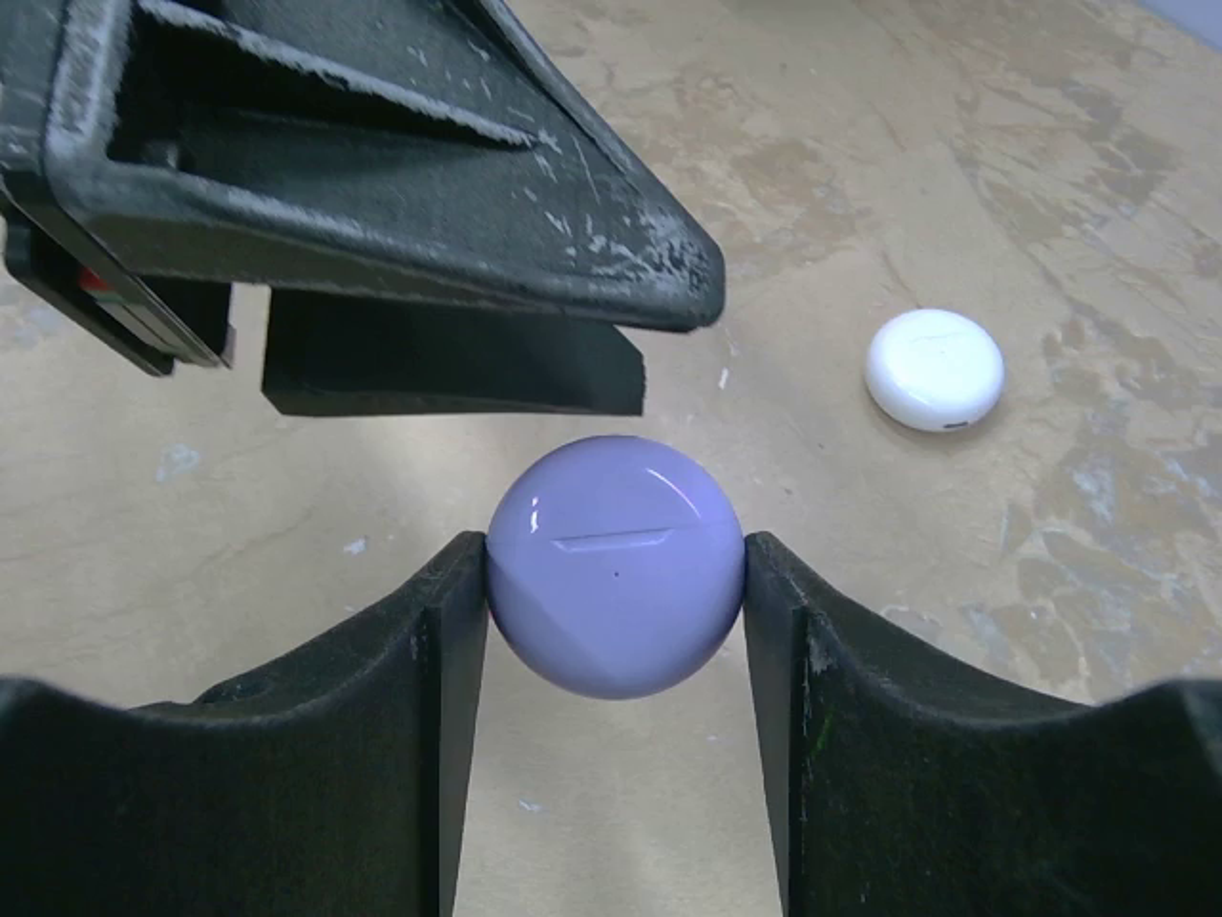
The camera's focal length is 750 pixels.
Input: Determine the physical width of the lilac earbud.
Output: approximately 4.6 cm
Input: What is the Euclidean distance between the lilac earbud @ (617, 535) and the white disc @ (936, 367)?
Output: approximately 18.4 cm
Input: How about the white disc, does it exceed 3 cm across? Answer yes or no.
Output: yes
